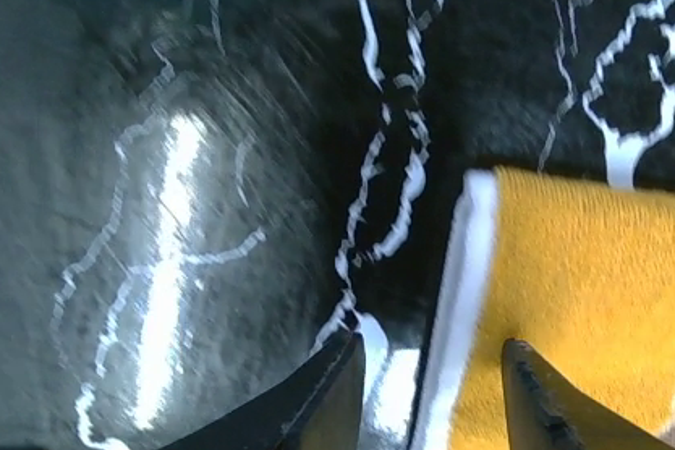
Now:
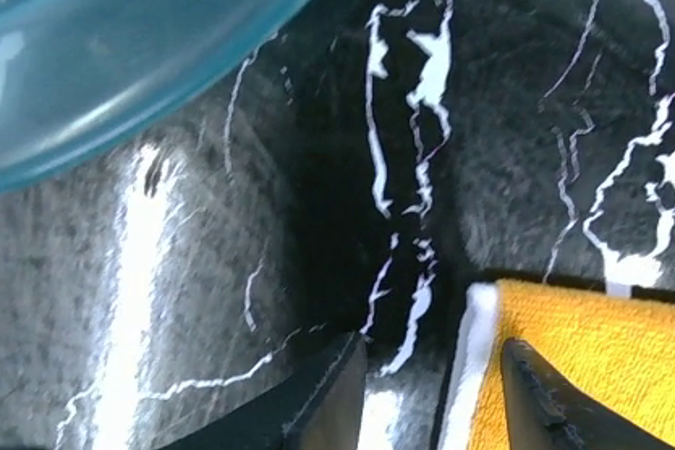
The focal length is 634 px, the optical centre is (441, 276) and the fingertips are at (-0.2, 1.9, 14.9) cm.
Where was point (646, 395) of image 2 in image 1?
[660, 295]
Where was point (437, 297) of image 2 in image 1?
[431, 176]
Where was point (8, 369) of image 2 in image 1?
[6, 239]
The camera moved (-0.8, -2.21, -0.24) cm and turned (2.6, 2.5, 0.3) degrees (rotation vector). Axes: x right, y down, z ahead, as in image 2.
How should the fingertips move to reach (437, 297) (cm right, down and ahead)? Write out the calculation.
Same point in image 1: (431, 176)
Lens distortion: small
With the camera's turn undone = (431, 176) rotated by (-2.6, -2.5, -0.3) degrees = (403, 205)
Parallax in y = 205 − 297 = -92 px
Pixels from centre = 205 − 276 = -71 px
Depth = (focal length × move down − pixels from centre × move ahead) ÷ parallax = (634 × (-2.21) − (-71) × (-0.24)) ÷ (-92) = (-1401.14 − 17.04) ÷ (-92) = -1418.18 ÷ (-92) = 15.4 cm
Right of the camera = (x − centre x) × depth ÷ focal length = (437 − 441) × 15.4 ÷ 634 = -0.1 cm
Down from the camera = (y − centre y) × depth ÷ focal length = (297 − 276) × 15.4 ÷ 634 = 0.5 cm
Offset = (right, down, depth) − fingertips = (-0.1, 0.5, 15.4) − (-0.2, 1.9, 14.9) = (0.1, -1.4, 0.5) cm
Would closing now pinch that exact spot? maybe
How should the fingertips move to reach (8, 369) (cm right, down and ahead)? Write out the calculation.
Same point in image 1: (6, 239)
Lens distortion: small
With the camera's turn undone = (6, 239) rotated by (-2.6, -2.5, -0.3) degrees = (-35, 270)
Parallax in y = 270 − 369 = -99 px
Pixels from centre = 270 − 276 = -6 px
Depth = (focal length × move down − pixels from centre × move ahead) ÷ parallax = (634 × (-2.21) − (-6) × (-0.24)) ÷ (-99) = (-1401.14 − 1.44) ÷ (-99) = -1402.58 ÷ (-99) = 14.2 cm
Right of the camera ≈ -9.9 cm
Down from the camera ≈ 2.1 cm
Offset = (right, down, depth) − fingertips = (-9.9, 2.1, 14.2) − (-0.2, 1.9, 14.9) = (-9.7, 0.2, -0.7) cm
Would closing now pinch that exact spot? no
